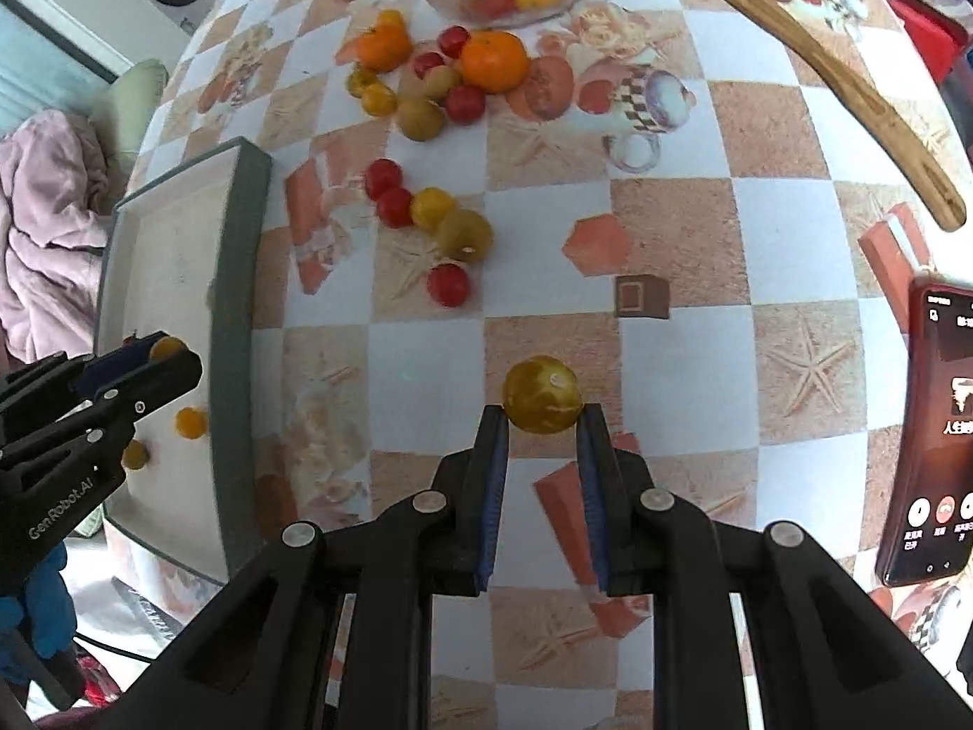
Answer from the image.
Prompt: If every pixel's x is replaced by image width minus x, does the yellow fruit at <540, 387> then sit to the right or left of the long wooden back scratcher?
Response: right

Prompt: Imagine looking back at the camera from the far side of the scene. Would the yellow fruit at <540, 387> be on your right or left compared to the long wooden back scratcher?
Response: right

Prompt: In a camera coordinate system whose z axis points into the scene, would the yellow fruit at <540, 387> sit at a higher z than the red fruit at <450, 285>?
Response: no

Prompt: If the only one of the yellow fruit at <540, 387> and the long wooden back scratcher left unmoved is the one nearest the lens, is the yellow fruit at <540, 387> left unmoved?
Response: yes

